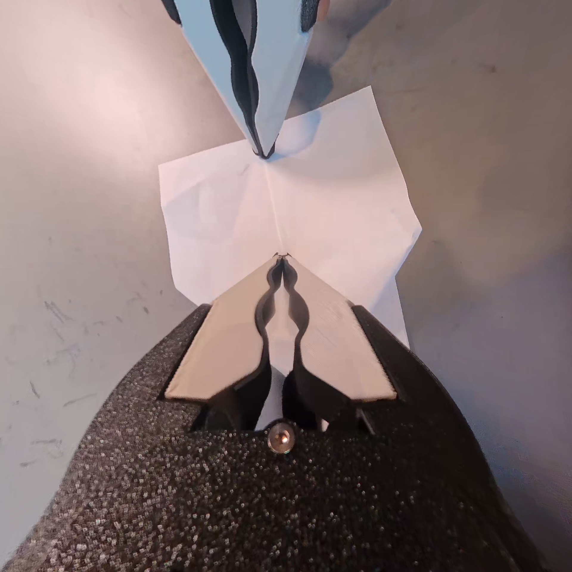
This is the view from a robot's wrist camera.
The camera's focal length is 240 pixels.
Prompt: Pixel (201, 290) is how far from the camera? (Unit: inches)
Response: 6.3 in.

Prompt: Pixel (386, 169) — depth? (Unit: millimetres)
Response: 148 mm.

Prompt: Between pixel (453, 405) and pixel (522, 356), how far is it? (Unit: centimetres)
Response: 11.3 cm.

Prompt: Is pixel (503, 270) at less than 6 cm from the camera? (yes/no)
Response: No.

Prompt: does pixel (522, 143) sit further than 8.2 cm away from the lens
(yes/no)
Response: Yes.

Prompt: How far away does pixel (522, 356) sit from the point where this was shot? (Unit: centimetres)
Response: 13.3 cm.

